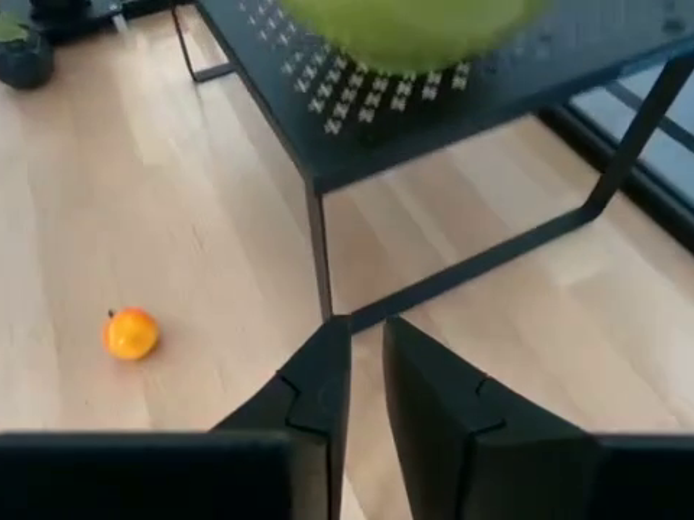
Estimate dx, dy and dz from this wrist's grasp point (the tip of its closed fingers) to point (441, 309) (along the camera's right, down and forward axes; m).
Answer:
(0.058, 0.016, 0.212)

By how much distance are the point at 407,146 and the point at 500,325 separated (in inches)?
6.68

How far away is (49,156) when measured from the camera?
0.405 meters

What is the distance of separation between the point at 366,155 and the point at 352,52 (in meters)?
0.054

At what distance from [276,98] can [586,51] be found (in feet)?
0.486

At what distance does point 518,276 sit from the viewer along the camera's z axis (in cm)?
33.6

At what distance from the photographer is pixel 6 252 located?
347 millimetres

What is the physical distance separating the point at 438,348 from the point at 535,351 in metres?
0.245

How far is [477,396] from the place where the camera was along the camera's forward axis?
69 millimetres

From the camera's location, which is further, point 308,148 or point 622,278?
point 622,278

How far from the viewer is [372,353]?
0.304 metres

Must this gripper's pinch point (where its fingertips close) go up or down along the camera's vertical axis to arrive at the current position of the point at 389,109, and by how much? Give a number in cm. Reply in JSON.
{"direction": "up", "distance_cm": 8.4}

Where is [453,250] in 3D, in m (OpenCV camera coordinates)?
(0.078, -0.007, 0.349)

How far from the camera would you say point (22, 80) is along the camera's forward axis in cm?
44.2

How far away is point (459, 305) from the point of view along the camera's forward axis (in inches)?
12.74

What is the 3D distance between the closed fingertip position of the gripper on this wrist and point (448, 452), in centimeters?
4.5

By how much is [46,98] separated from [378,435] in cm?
44.8

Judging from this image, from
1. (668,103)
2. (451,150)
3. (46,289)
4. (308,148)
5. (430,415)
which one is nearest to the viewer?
(430,415)

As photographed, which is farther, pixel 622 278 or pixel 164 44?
pixel 164 44

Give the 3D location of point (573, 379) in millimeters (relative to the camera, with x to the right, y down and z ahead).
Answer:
(140, 74, 296)

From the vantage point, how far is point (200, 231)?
0.358m

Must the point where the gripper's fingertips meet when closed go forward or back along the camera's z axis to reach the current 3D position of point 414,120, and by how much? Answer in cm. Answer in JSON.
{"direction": "forward", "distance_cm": 9.0}

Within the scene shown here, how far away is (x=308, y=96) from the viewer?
21.0cm

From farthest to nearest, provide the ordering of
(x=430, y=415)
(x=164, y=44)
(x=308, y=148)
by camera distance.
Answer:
(x=164, y=44)
(x=308, y=148)
(x=430, y=415)

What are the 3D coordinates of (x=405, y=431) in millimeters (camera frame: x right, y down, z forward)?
(11, 32, 88)

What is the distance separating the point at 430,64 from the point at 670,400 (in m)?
0.246

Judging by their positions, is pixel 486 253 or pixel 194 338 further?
pixel 486 253
